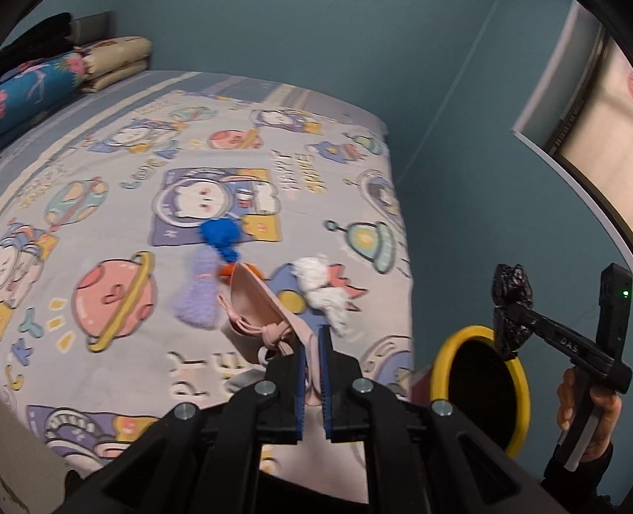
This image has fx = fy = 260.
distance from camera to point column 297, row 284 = 16.7 inches
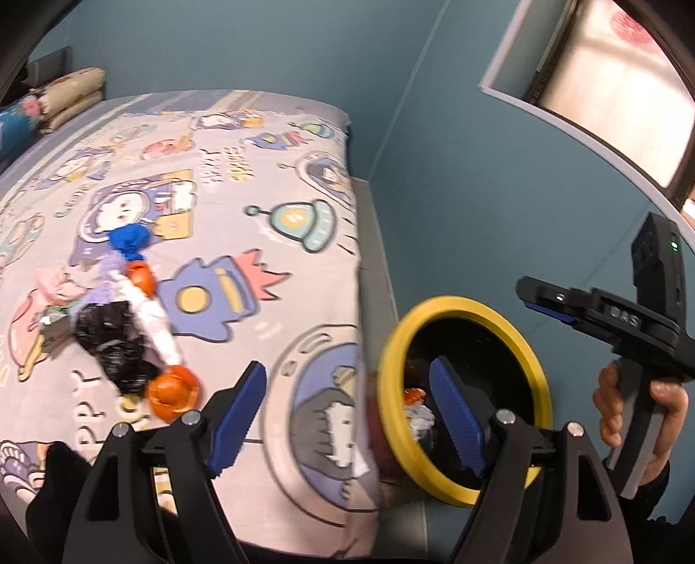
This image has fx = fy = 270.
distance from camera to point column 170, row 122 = 25.3 inches
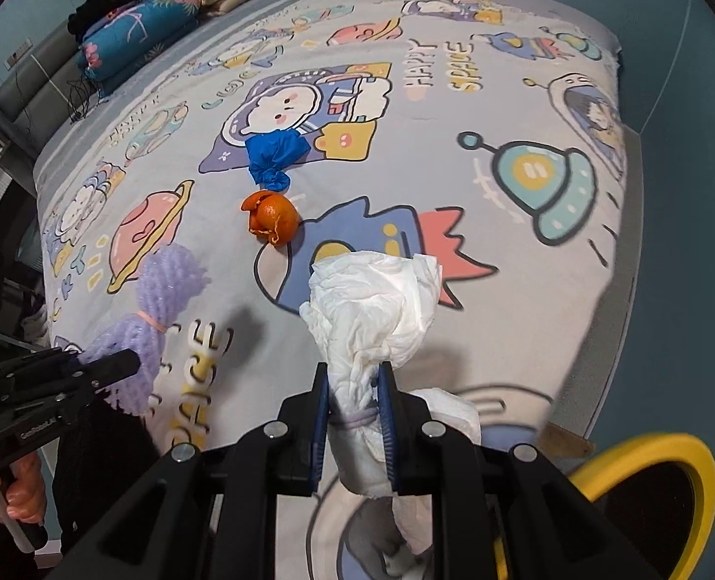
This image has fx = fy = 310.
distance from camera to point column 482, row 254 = 9.6 inches
